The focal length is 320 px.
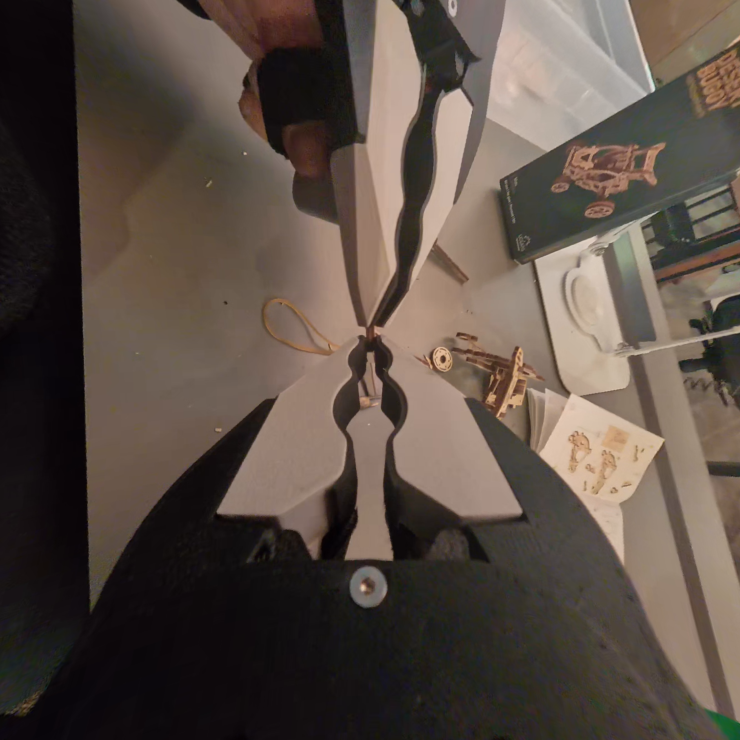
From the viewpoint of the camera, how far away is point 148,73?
18.7cm

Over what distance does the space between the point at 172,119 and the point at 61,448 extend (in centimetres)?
19.2

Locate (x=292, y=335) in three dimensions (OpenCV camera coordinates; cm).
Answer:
(-5.0, -2.2, 20.2)

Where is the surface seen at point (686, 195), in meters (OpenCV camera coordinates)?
(0.251, -0.138, 0.248)

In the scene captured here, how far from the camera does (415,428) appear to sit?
0.277 ft

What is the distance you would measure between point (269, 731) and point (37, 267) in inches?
7.89

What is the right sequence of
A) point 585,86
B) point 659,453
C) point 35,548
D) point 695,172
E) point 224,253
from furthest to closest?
point 659,453, point 585,86, point 695,172, point 224,253, point 35,548

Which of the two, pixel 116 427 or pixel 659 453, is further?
pixel 659 453

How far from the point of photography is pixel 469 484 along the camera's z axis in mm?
70

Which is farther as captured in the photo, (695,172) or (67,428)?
(695,172)

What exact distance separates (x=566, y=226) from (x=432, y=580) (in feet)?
1.133

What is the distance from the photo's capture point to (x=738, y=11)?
1.933 meters

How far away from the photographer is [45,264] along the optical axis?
0.488 ft

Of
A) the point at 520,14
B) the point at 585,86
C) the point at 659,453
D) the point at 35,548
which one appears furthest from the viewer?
the point at 659,453

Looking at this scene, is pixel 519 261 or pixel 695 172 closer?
pixel 695 172

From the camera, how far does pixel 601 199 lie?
278 mm

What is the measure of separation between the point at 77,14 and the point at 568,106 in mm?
442

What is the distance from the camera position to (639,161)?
261 millimetres

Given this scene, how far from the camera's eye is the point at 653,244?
1.891m

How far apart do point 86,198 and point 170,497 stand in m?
0.179

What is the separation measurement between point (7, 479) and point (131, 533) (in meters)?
0.052

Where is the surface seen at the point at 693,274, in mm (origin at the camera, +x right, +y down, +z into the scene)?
(1995, -590, 1938)

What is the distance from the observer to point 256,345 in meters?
0.190
